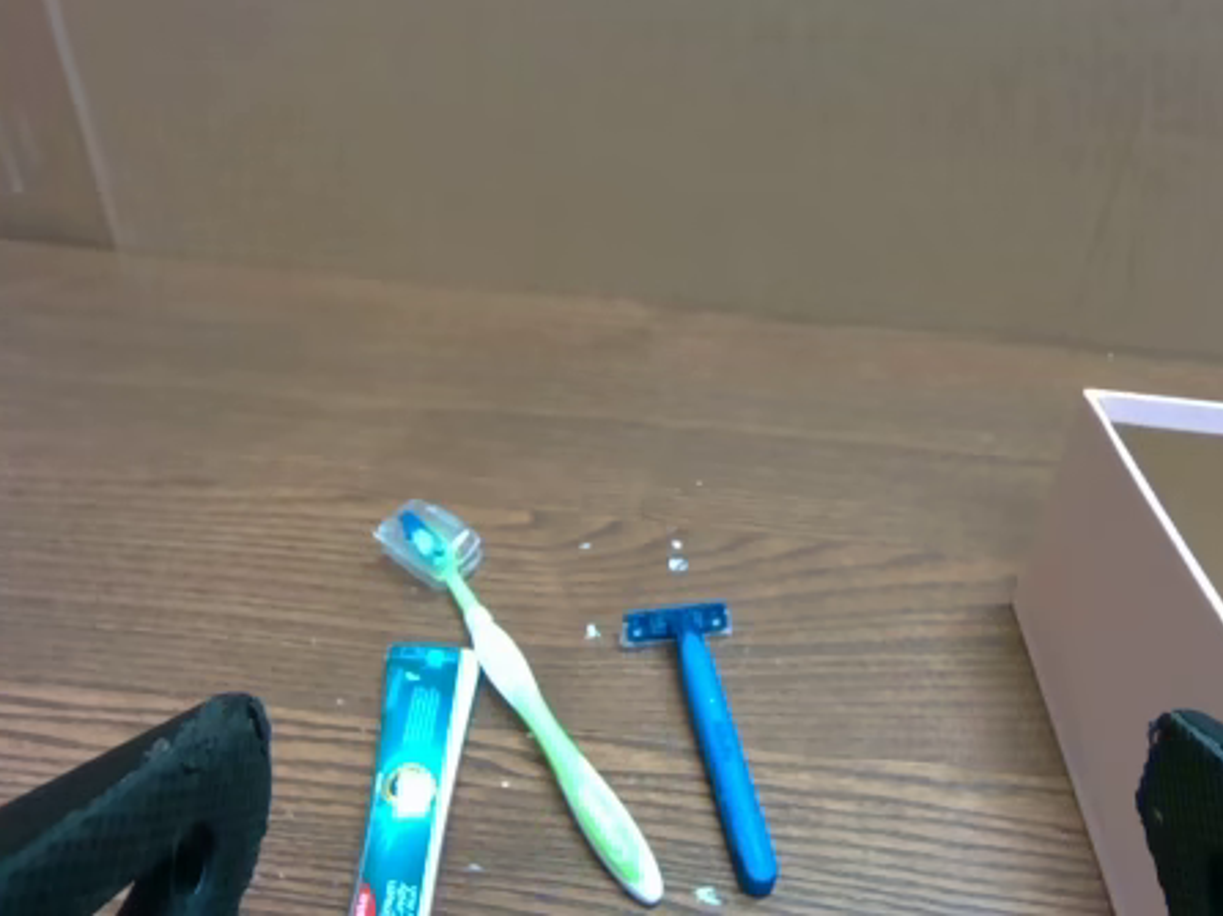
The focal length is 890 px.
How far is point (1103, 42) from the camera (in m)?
0.519
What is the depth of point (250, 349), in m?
0.514
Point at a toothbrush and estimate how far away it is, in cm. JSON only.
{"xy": [431, 547], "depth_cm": 34.7}
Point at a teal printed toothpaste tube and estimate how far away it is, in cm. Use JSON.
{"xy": [431, 670], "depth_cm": 30.3}
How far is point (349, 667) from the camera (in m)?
0.313
